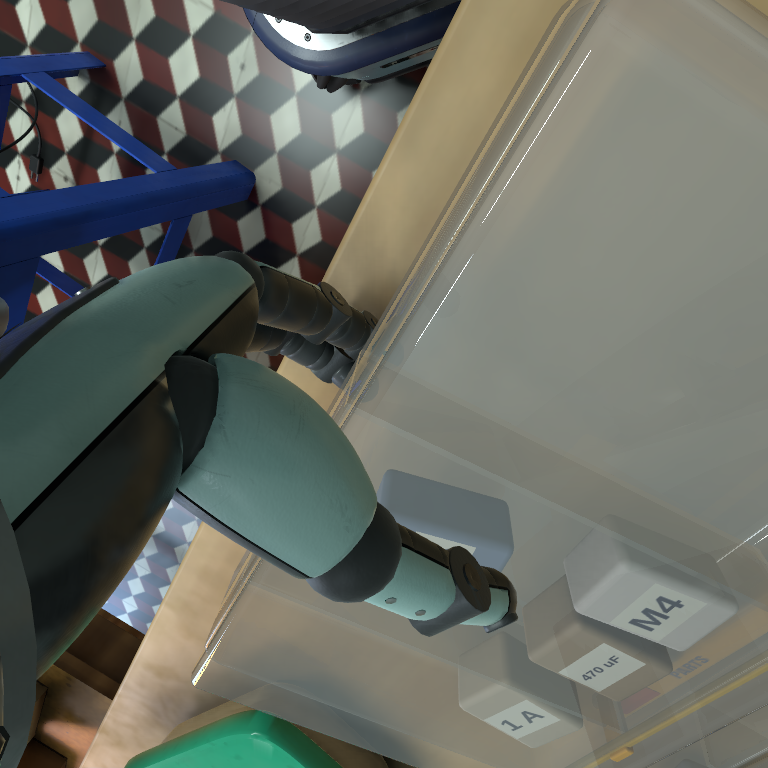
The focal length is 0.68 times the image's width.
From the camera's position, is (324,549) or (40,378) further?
(324,549)

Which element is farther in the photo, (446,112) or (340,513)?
(446,112)

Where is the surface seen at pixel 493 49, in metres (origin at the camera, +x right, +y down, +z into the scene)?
(0.031, -0.094, 0.149)

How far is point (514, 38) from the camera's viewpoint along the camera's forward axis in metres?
0.147

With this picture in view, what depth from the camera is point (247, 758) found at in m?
0.279

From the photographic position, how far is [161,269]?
95mm

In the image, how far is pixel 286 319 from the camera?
134 millimetres

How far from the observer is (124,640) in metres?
0.663

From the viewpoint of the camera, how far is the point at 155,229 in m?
1.065

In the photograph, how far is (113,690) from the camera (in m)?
0.596

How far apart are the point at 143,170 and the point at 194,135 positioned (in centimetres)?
13.5

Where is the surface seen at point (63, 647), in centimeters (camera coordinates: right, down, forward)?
(-3.6, 3.0, 6.0)

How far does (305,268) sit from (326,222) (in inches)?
3.91

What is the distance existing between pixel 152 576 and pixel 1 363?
173.9cm

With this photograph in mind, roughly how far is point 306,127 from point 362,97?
109mm

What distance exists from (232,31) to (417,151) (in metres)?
0.901

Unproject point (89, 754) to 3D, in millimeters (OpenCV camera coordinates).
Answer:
(-233, 293, 423)

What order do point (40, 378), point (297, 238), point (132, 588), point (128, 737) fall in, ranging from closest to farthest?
point (40, 378), point (128, 737), point (297, 238), point (132, 588)

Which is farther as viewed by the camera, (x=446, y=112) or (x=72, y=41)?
(x=72, y=41)

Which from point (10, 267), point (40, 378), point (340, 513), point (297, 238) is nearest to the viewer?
point (40, 378)

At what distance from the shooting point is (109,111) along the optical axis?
3.223ft

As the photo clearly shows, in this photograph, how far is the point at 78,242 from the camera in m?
0.680

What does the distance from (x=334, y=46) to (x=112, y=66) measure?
1.833 ft
